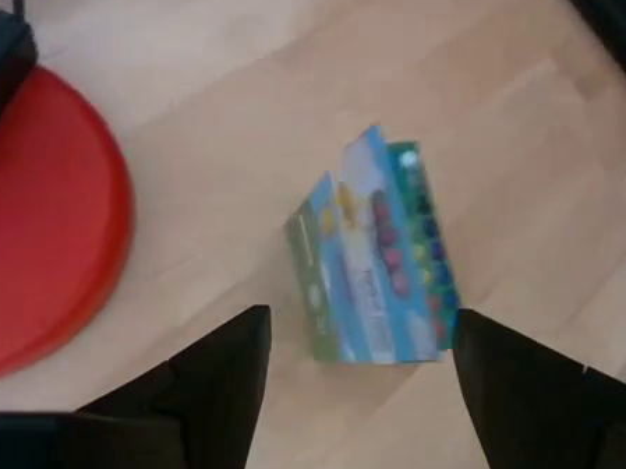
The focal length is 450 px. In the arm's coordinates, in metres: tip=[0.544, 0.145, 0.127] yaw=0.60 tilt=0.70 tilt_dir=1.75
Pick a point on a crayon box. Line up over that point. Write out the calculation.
Crayon box: at (377, 257)
Going straight down, the gripper lands at: (259, 353)
Offset right in the image ≈ 0.018 m
Offset up in the image ≈ 0.025 m
Image right, in the arm's axes = (cos(yaw), sin(yaw)) = (cos(0.60), sin(0.60)) = (0.825, 0.565)
Image up, in the arm's axes = (-sin(yaw), cos(yaw)) = (-0.565, 0.825)
Move = offset right × image right + offset up × image up = 0.018 × (0.825, 0.565) + 0.025 × (-0.565, 0.825) = (0.001, 0.031) m
Goal = tip + move = (0.544, 0.145) + (0.001, 0.031) = (0.545, 0.176) m
Distance to move = √(0.001² + 0.031²) = 0.031 m
Lined up before the move (within 0.02 m)? 0.031 ≥ 0.02, so no
